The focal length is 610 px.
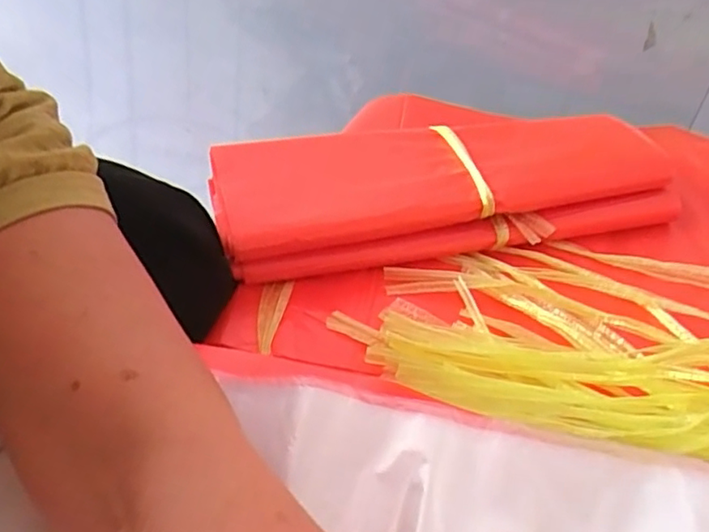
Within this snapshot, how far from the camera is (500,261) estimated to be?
46.0cm

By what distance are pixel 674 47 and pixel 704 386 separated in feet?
1.397

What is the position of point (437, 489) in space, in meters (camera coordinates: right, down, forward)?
(0.029, 0.079, 0.214)

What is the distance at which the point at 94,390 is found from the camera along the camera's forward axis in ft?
0.652

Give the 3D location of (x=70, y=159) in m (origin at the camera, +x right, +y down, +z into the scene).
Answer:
(-0.131, -0.049, 0.280)

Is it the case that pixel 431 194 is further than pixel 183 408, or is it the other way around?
pixel 431 194

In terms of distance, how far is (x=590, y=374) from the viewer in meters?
0.353

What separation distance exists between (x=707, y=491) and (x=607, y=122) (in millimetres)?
403

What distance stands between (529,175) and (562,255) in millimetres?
66

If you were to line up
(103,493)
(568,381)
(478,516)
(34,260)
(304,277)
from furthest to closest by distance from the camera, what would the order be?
1. (304,277)
2. (568,381)
3. (34,260)
4. (478,516)
5. (103,493)

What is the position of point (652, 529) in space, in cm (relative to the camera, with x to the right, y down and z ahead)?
(9.7, 8.6, 19.8)

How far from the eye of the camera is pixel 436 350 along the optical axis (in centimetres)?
36.5

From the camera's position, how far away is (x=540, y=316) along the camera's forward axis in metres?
0.410

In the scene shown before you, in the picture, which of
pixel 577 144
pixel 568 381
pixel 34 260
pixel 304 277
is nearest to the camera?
pixel 34 260

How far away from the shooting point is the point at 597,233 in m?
0.493

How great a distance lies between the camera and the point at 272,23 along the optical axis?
916 mm

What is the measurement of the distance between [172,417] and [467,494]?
4.14 inches

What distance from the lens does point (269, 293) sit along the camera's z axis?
417mm

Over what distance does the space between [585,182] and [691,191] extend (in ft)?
0.346

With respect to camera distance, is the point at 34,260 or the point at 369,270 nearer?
the point at 34,260

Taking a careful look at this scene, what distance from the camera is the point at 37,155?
26.8cm

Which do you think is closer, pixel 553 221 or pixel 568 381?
pixel 568 381

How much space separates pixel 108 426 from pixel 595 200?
41.0 centimetres
